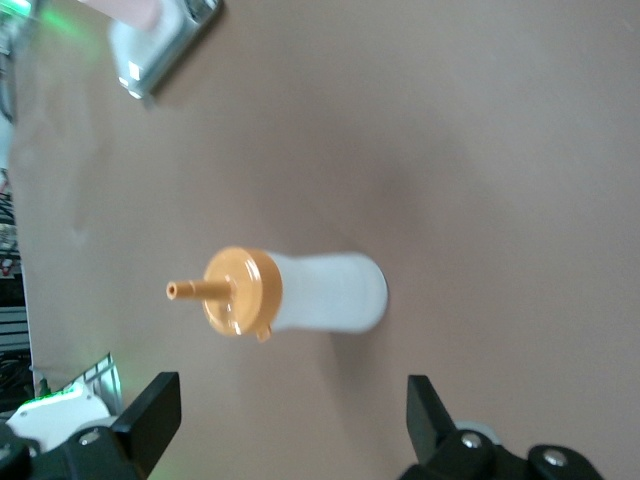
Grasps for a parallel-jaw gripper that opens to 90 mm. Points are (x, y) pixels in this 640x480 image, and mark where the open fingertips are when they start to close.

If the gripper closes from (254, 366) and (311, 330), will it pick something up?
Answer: No

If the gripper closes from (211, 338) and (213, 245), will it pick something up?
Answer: Yes

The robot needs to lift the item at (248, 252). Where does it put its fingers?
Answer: [[216, 248], [217, 336]]

